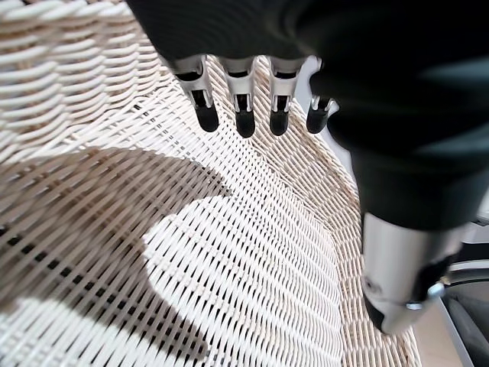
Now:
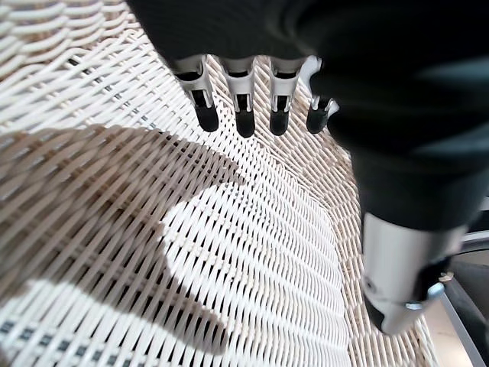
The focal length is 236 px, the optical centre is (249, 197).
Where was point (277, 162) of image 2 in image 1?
[286, 186]
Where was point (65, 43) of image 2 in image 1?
[131, 92]
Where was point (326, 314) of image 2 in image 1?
[323, 326]
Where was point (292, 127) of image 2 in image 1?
[300, 157]
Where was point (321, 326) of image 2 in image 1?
[317, 335]
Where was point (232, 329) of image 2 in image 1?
[239, 323]
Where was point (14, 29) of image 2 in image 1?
[102, 86]
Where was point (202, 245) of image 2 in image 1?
[219, 252]
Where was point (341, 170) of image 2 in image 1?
[344, 196]
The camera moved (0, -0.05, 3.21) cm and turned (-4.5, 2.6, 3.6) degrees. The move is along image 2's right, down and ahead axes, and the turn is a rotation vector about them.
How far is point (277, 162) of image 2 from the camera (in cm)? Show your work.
Match in image 1: (286, 186)
Lens distortion: small
With the camera's turn undone = (286, 186) rotated by (4.5, -2.6, -3.6) degrees = (274, 165)
Disparity in x = 274 - 277 = -3 px, too small to triangulate
Depth ≈ 24.7 cm
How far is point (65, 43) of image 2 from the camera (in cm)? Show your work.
Match in image 1: (131, 92)
Lens distortion: small
With the camera's turn undone = (131, 92) rotated by (4.5, -2.6, -3.6) degrees = (105, 75)
Disparity in x = 105 - 65 = 40 px
Pixels from centre = 105 - 249 = -144 px
Depth = (focal length * move right - pixels from centre * move ahead) / disparity = (236 * 0 - (-144) * 3.21) / 40 = (0 - (-462.24)) / 40 = 462.24 / 40 = 11.6 cm
